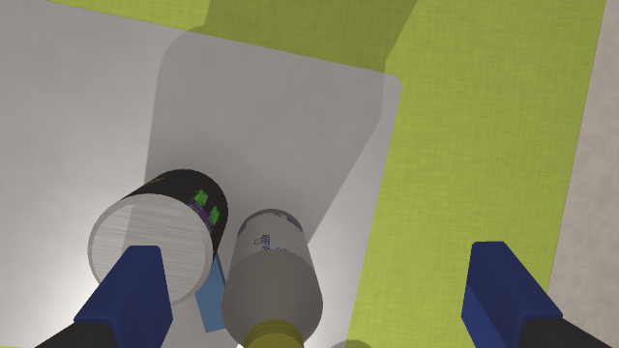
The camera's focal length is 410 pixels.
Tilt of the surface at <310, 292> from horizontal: 64 deg
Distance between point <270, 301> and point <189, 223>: 3 in
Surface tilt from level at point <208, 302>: 0 deg
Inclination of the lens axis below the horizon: 79 deg
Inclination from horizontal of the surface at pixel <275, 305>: 64 deg
